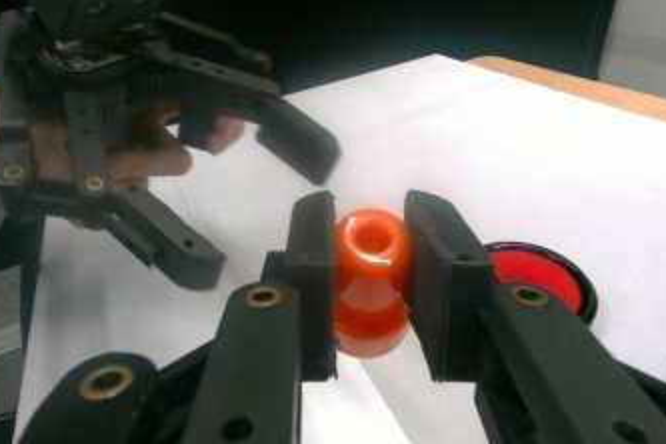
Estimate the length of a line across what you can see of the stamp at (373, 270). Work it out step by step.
Actual size ≈ 3.4 cm
Edge pixels: (372, 357), (375, 209)
Size in pixels = sqrt((375 - 372)^2 + (357 - 209)^2) = 148 px
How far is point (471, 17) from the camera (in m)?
1.02
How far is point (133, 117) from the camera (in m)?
0.20
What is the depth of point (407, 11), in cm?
91.3
